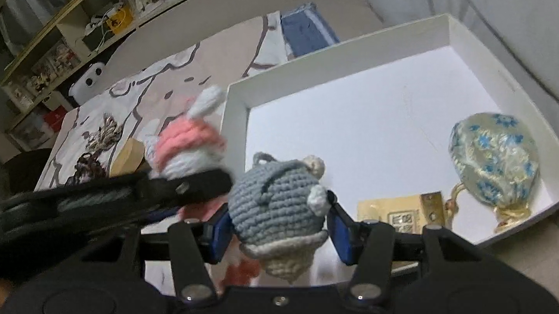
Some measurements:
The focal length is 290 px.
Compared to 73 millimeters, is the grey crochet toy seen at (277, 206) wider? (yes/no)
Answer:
no
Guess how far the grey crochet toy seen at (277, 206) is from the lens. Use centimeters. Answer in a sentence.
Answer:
From the viewpoint of this photo, the grey crochet toy seen at (277, 206) is 11.2 centimeters away.
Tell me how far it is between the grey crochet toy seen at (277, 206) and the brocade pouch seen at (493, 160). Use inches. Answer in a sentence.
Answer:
The real-world distance between the grey crochet toy seen at (277, 206) and the brocade pouch seen at (493, 160) is approximately 7.8 inches.
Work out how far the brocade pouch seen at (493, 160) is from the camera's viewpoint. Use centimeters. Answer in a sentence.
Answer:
The brocade pouch seen at (493, 160) has a depth from the camera of 19.6 centimeters.
